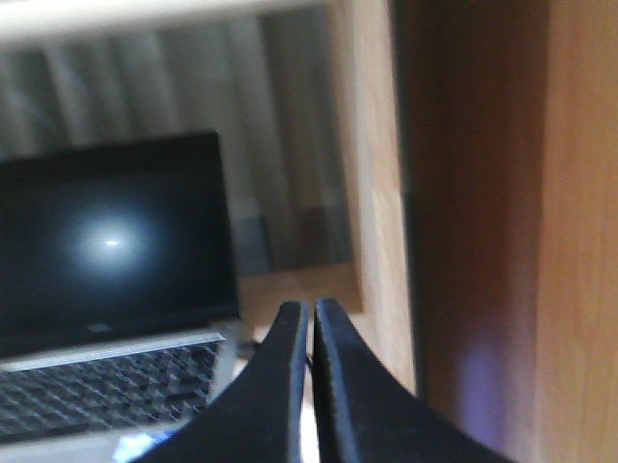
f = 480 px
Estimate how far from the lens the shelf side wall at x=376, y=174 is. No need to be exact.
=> About 29 centimetres from the camera.
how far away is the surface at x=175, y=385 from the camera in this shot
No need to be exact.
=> The depth is 42 centimetres.
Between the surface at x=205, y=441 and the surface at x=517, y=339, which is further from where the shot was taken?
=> The more distant is the surface at x=517, y=339.
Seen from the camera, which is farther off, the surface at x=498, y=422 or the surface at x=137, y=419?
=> the surface at x=498, y=422
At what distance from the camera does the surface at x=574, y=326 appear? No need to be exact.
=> The depth is 32 centimetres.
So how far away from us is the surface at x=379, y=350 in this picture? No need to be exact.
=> About 36 centimetres.
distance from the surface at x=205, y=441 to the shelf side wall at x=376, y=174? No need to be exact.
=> That's roughly 24 centimetres.
